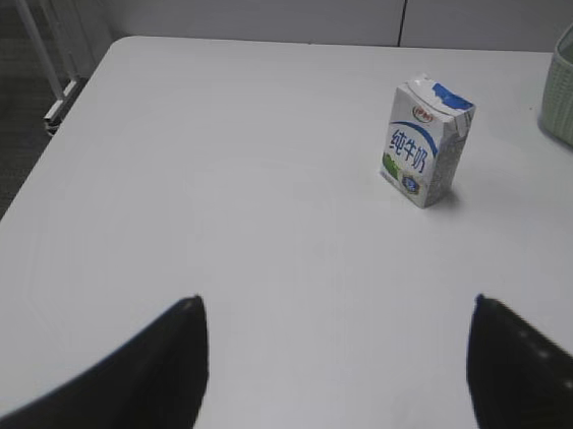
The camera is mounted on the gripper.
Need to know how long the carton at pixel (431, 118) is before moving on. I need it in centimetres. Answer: Roughly 11.2 centimetres.
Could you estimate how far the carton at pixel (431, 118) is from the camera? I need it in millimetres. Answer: 426 millimetres or so.
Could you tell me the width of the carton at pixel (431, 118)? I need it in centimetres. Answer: Around 7.0 centimetres, I'd say.
